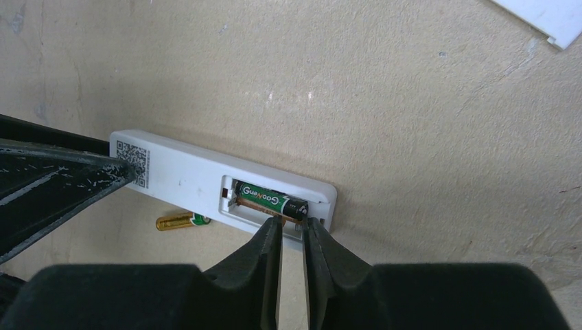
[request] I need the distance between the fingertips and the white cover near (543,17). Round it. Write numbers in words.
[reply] fourteen centimetres
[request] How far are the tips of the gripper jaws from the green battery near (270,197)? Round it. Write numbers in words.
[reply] two centimetres
